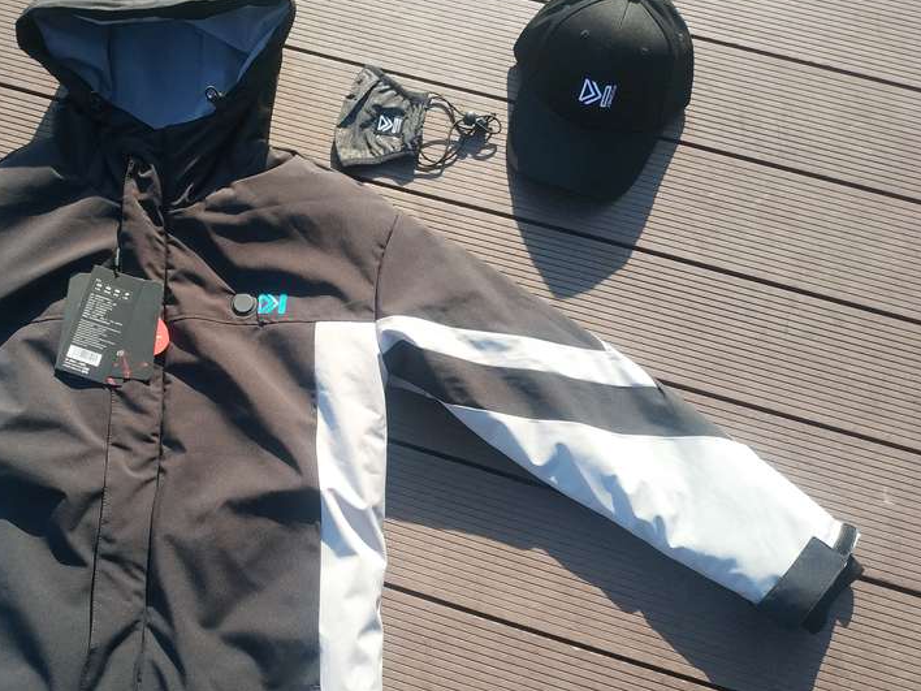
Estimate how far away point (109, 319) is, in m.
1.241
